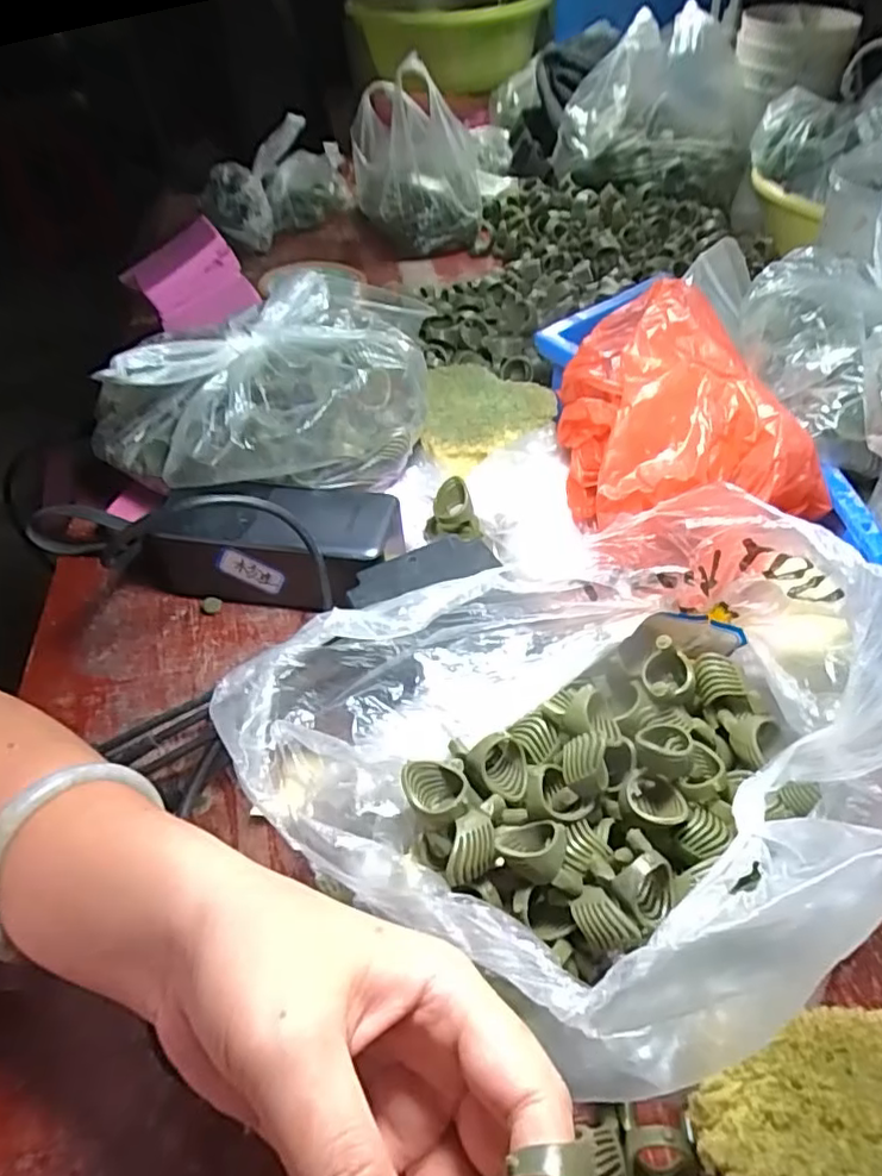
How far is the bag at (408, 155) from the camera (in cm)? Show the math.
Opposite edges: (408, 55), (431, 256)
Real size ≈ 20.0 cm
Size in pixels = √((431 - 408)² + (256 - 55)²) = 202 px
Focal length ≈ 660 px
Distance from the camera = focal length · real size / size in pixels = 660 · 20.0 / 202 = 65.3 cm
